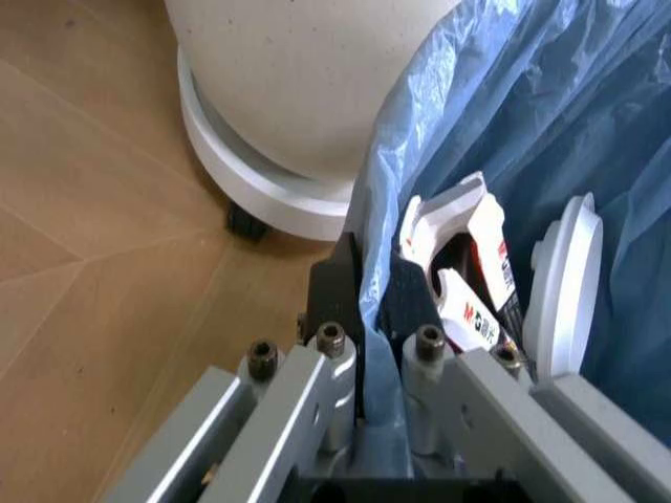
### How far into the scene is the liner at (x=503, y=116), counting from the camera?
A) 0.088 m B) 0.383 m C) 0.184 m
C

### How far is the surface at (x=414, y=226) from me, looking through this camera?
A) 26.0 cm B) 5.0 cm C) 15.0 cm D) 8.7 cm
C

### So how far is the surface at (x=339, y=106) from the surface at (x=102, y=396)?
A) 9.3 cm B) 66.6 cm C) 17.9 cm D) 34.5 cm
D

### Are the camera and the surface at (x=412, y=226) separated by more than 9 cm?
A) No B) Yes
B

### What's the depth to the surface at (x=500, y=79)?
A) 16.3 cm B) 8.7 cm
A

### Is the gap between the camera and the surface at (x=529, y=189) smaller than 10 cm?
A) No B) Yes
A

